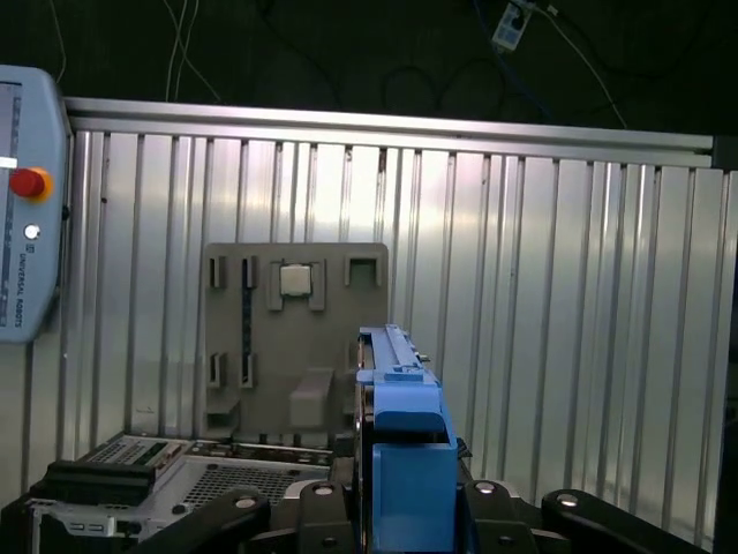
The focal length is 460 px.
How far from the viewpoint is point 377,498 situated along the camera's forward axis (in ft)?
0.363

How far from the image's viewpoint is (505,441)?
53.3 cm

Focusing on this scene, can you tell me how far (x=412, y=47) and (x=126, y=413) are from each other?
4.058 feet

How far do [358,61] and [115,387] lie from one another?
1147 mm

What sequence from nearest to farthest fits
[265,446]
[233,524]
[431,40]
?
[233,524] → [265,446] → [431,40]

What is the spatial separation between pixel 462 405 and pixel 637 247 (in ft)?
0.901

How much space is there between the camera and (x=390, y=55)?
1337 millimetres

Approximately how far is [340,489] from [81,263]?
0.534m

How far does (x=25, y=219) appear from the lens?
0.486 metres

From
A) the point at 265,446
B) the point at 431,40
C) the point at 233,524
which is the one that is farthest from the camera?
the point at 431,40

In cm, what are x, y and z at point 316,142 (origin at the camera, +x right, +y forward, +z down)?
(-5.7, 52.6, -16.1)

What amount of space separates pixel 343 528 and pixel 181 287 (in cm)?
48.5

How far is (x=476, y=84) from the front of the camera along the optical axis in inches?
52.83

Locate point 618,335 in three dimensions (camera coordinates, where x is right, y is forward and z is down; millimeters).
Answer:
(295, 531, 62)

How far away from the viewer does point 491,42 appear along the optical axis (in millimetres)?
1338

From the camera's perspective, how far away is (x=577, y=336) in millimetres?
531

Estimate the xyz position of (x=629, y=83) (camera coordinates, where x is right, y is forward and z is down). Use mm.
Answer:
(786, 1354, -594)

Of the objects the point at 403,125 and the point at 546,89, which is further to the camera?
the point at 546,89

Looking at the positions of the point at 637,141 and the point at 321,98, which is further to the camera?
the point at 321,98

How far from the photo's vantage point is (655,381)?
0.533 meters

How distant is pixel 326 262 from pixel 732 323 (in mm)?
481

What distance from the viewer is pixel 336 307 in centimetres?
51.9

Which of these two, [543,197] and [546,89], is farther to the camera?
[546,89]
